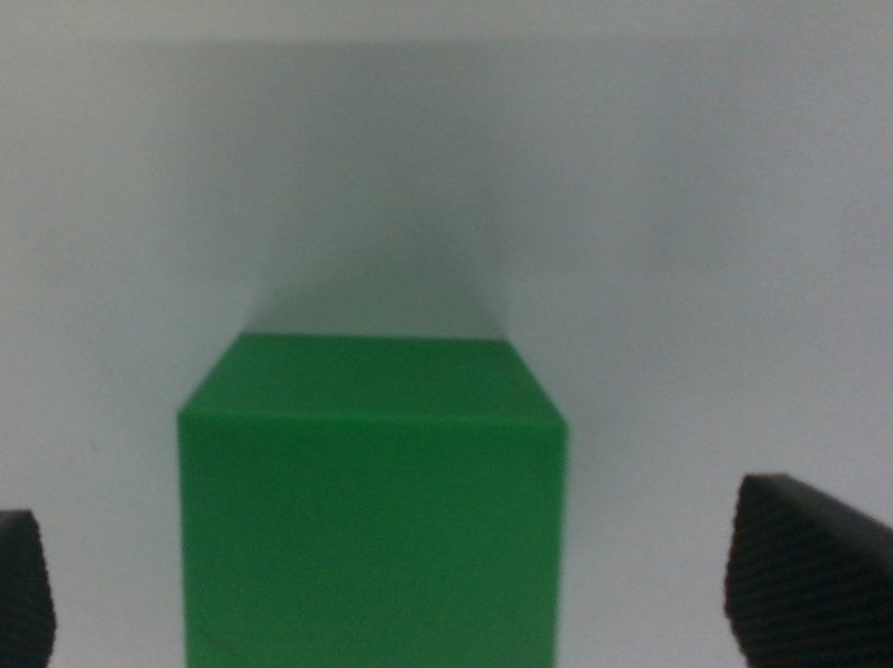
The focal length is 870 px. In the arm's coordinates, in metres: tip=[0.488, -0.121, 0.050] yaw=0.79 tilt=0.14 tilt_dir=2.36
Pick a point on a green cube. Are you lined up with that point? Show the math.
Green cube: at (377, 503)
Going straight down, the gripper lands at: (376, 548)
Gap right in the image ≈ 0.000 m
Gap up in the image ≈ 0.007 m
Image right, in the arm's axes = (cos(yaw), sin(yaw)) = (cos(0.79), sin(0.79)) = (0.704, 0.710)
Image up, in the arm's axes = (-sin(yaw), cos(yaw)) = (-0.710, 0.704)
Move = gap right * image right + gap up * image up = 0.000 * (0.704, 0.710) + 0.007 * (-0.710, 0.704) = (-0.005, 0.005) m
New position = tip + move = (0.488, -0.121) + (-0.005, 0.005) = (0.483, -0.116) m
Length of the move = sqrt((-0.005)^2 + 0.005^2) = 0.007 m
Lined up (within 0.02 m)? 0.007 < 0.02, so yes
